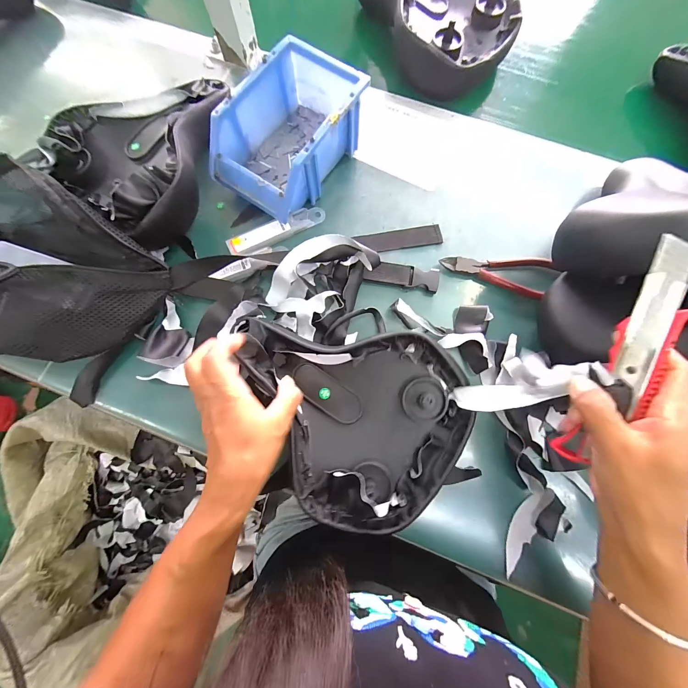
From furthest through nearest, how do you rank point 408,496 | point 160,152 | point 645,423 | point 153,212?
1. point 160,152
2. point 153,212
3. point 408,496
4. point 645,423

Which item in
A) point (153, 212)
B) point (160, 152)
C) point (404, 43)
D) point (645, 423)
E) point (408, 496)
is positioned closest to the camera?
point (645, 423)

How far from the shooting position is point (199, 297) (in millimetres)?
361

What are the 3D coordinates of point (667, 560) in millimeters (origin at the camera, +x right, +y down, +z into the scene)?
(210, 140, 192)

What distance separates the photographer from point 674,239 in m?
0.192

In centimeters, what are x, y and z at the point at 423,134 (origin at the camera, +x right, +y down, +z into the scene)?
(11.2, -29.6, 41.9)

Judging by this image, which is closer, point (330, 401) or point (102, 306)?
point (330, 401)

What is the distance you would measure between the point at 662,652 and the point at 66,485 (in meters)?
0.902

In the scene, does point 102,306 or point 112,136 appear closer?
point 102,306

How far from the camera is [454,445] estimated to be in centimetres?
27.3

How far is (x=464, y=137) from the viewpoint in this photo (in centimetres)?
42.6

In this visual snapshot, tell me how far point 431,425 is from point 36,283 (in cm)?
40.0

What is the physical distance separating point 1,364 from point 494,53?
0.723 metres

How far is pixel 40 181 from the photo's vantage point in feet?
0.916

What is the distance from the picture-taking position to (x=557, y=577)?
0.308m

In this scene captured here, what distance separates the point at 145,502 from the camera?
26.05 inches

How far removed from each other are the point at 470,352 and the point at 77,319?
0.417 meters

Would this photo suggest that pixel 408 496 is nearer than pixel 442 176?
Yes

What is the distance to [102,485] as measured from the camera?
67.4cm

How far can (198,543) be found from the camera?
0.221m

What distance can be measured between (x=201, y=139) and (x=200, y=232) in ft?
0.360

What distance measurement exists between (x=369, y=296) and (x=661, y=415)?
26.2 cm

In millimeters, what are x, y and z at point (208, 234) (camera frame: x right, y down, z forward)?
(-170, -139, 375)
